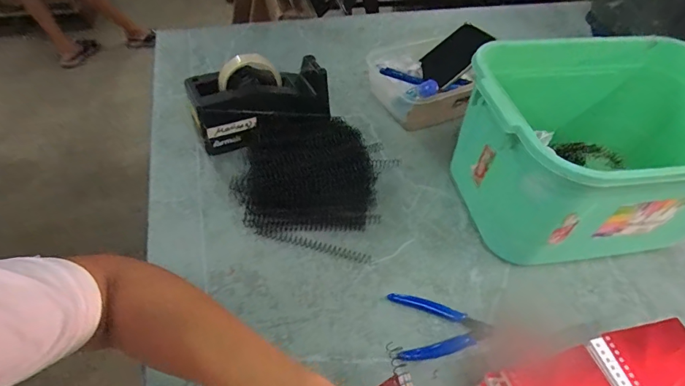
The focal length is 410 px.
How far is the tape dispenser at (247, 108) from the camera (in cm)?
63.2
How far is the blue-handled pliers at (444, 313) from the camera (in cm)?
45.7
